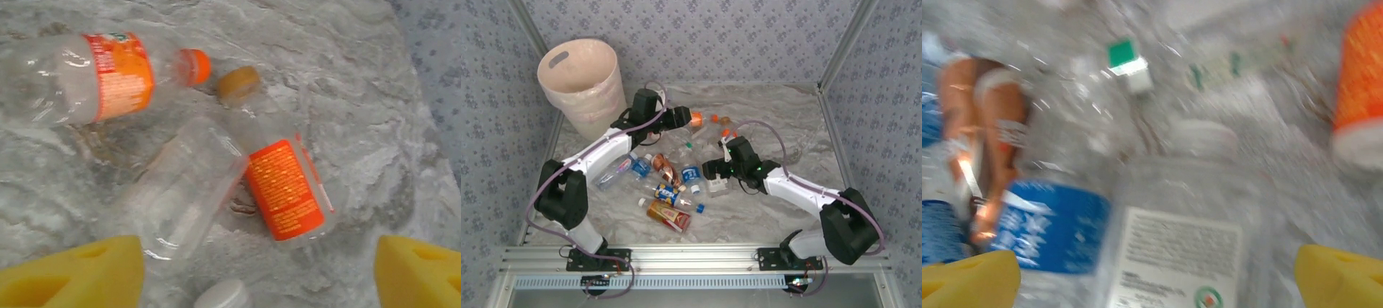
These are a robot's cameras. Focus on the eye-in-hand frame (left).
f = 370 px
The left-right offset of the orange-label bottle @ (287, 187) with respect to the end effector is 0.024m right.
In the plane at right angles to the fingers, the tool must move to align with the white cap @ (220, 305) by 0.026m left and 0.156m down.
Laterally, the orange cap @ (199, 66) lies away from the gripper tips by 0.049m left.
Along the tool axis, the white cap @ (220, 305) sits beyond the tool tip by 0.104m.
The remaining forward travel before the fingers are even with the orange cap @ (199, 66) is 0.227m.
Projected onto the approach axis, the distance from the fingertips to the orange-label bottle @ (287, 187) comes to 0.179m.
